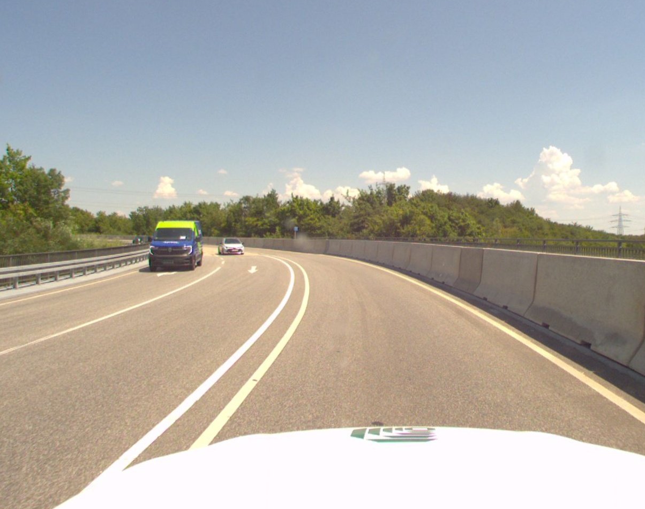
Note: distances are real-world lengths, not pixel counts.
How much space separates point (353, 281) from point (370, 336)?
978cm

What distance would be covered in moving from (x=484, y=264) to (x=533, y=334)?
4748 mm

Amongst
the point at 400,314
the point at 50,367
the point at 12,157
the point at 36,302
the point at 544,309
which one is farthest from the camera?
the point at 12,157

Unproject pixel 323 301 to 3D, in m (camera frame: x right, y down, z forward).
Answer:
(0.12, 1.07, 12.41)

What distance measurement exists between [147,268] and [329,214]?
138 feet

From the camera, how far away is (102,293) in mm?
16414

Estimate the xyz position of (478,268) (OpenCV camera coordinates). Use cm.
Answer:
(394, 35, 1257)

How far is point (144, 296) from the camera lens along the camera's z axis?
15.0 meters

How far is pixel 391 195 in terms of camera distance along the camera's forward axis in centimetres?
5358

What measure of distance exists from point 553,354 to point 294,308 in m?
6.23

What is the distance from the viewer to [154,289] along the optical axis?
676 inches

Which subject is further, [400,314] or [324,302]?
[324,302]

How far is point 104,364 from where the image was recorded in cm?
689

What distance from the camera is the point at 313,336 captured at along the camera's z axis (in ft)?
26.0

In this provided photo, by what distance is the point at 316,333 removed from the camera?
8253mm

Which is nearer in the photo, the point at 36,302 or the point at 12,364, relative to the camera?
the point at 12,364

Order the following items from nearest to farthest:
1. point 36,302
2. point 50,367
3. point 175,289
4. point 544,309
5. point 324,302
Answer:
point 50,367 < point 544,309 < point 324,302 < point 36,302 < point 175,289

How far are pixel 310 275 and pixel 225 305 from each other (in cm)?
839

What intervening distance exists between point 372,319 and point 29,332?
581 cm

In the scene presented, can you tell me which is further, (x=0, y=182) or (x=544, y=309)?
(x=0, y=182)

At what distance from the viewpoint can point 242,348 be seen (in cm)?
733

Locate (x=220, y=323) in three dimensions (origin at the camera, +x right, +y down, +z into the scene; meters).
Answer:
(-1.73, 1.20, 9.62)

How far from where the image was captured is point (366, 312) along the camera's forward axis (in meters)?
10.3
